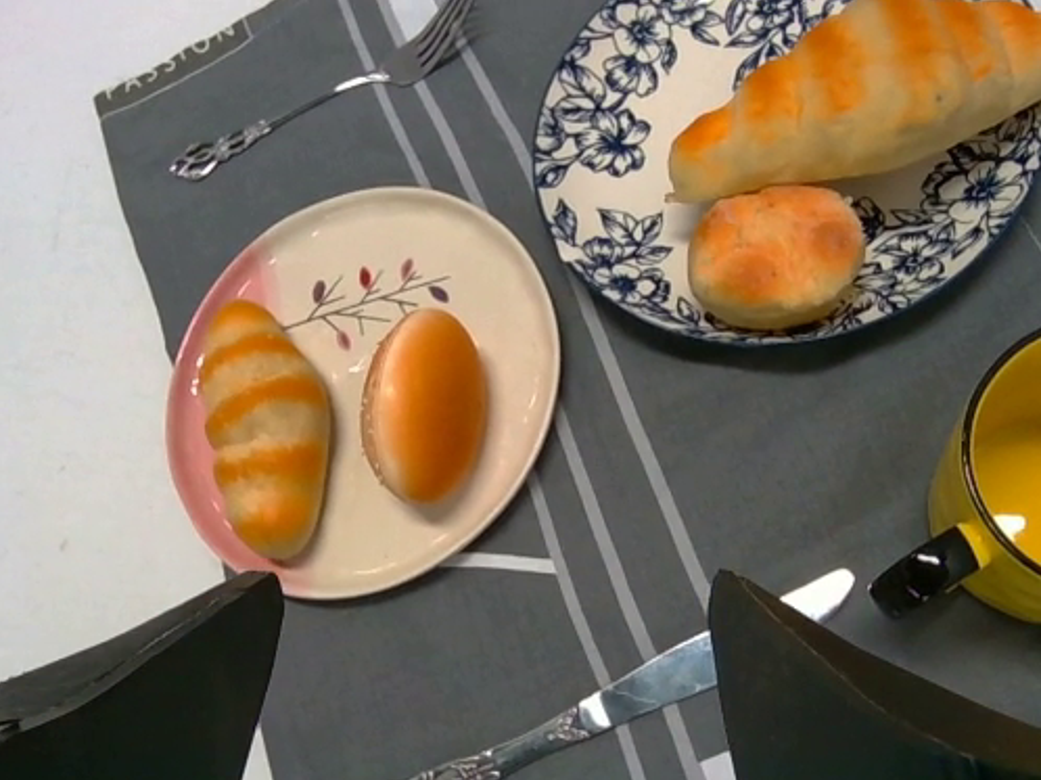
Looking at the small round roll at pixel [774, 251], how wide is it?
66 millimetres
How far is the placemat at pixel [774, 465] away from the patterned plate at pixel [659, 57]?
213 millimetres
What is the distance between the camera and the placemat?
339 millimetres
